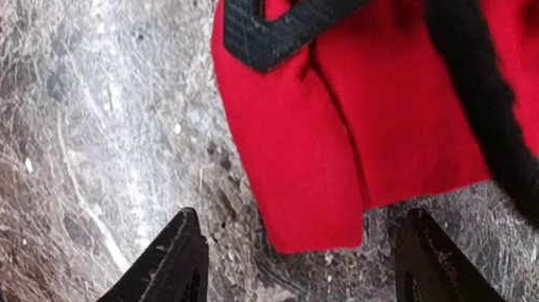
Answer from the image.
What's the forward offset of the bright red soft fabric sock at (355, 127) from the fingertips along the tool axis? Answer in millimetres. 49 mm.
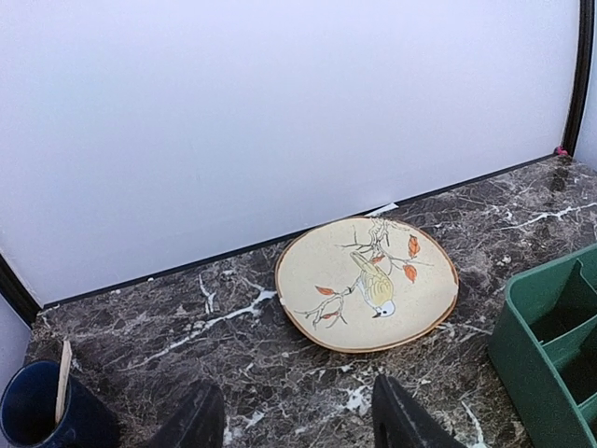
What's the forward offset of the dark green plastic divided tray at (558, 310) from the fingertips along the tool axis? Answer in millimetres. 137 mm.
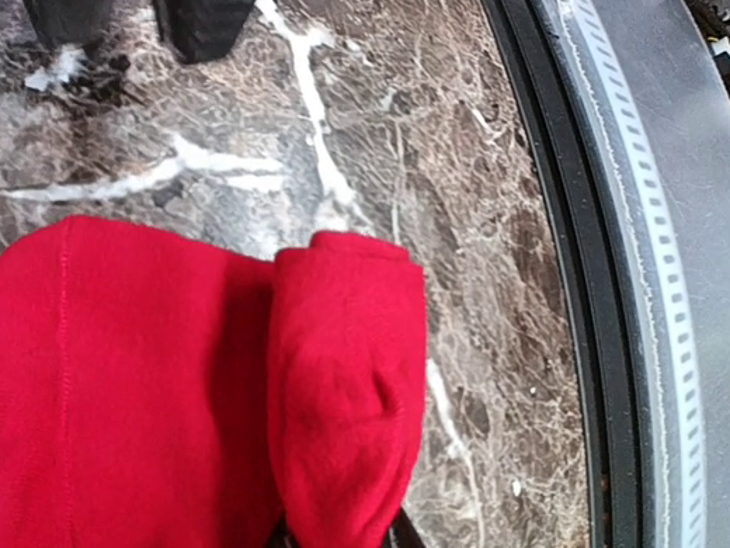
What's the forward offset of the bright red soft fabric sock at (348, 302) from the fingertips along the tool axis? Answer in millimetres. 19 mm.
